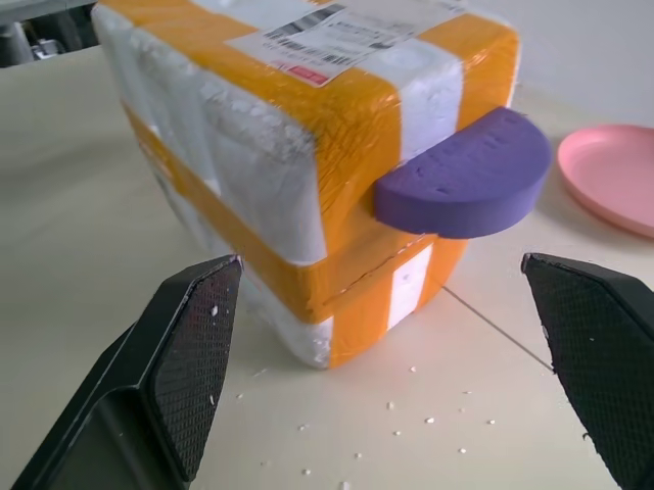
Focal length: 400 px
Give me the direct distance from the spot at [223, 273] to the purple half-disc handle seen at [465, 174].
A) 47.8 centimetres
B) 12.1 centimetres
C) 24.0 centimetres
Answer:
B) 12.1 centimetres
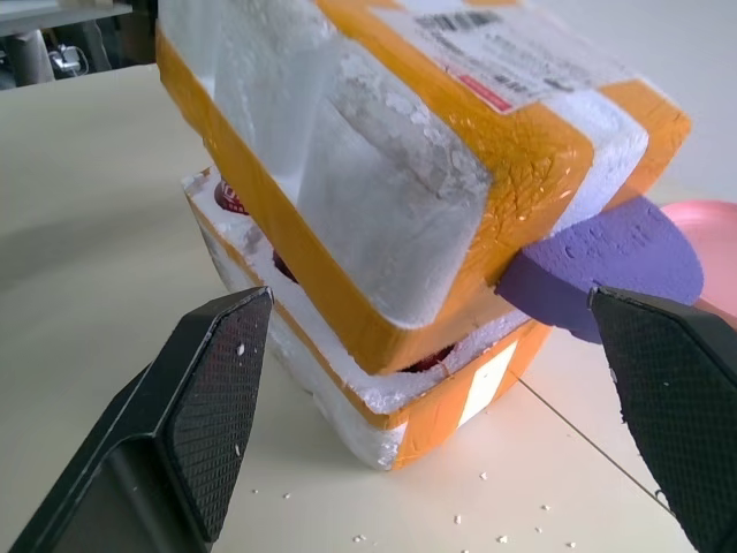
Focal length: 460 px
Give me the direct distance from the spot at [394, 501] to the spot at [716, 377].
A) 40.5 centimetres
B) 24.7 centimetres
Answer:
B) 24.7 centimetres
